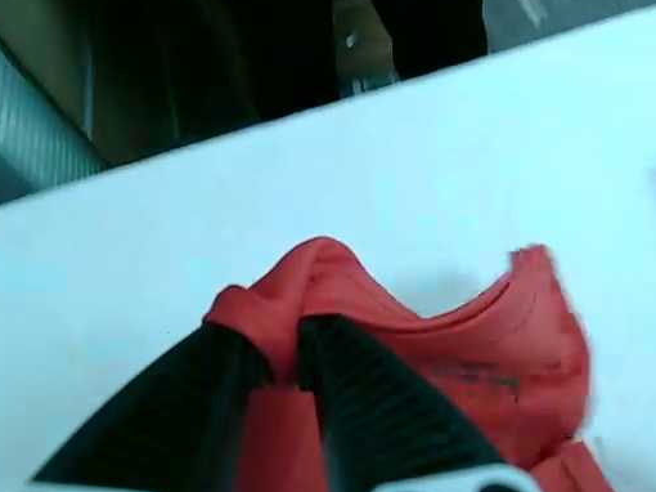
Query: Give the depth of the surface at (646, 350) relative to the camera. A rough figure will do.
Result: 37 centimeters
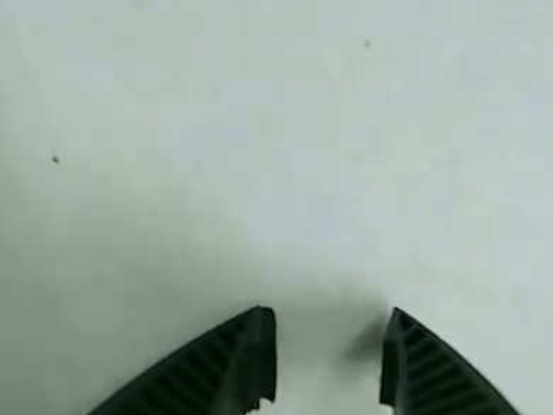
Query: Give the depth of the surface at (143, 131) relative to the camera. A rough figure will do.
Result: 12 centimeters
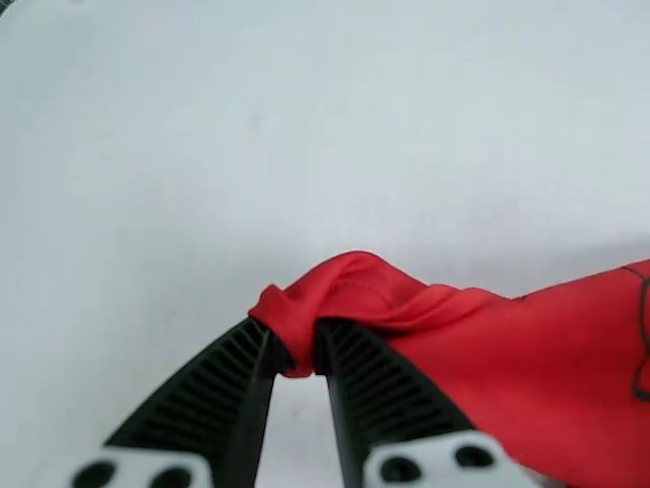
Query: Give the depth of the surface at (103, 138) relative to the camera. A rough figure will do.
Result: 31 centimeters
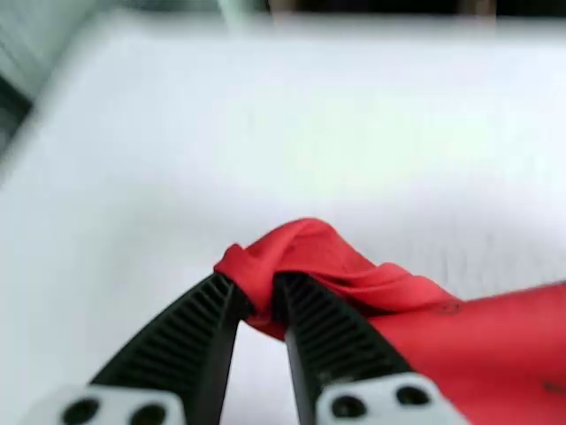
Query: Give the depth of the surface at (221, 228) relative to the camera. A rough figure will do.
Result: 41 centimeters
